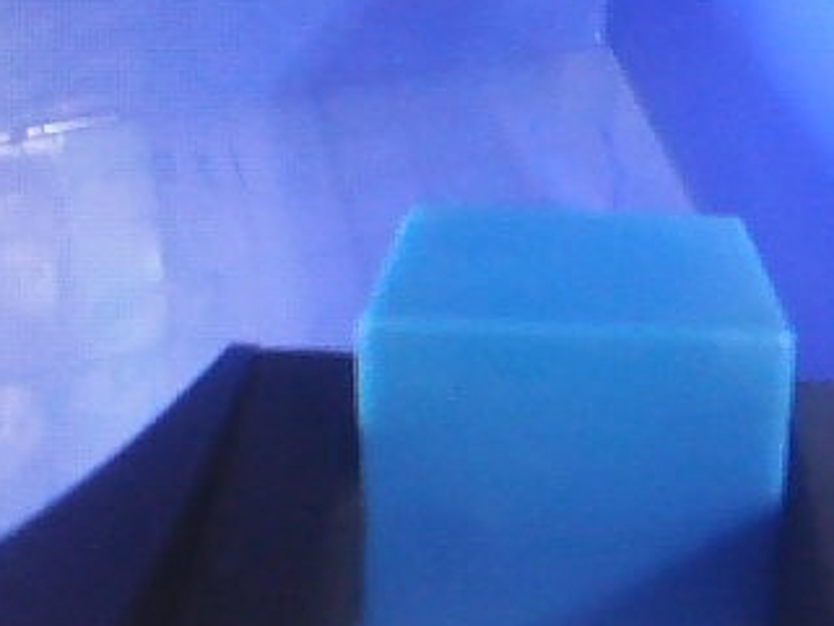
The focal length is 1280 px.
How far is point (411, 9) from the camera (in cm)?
48.7
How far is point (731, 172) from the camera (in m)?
0.41
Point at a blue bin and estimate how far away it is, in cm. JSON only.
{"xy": [136, 1], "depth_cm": 45.6}
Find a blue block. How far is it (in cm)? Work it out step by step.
Pixel: (575, 377)
Edges: (364, 451), (782, 462)
Span in the image = √((782 - 364)² + (462 - 451)²) = 418 px
True span ≈ 3.1 cm
Distance from the camera = focal length × true span / span in the image = 1280 × 3.1 / 418 = 9.5 cm
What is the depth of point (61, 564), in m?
0.08
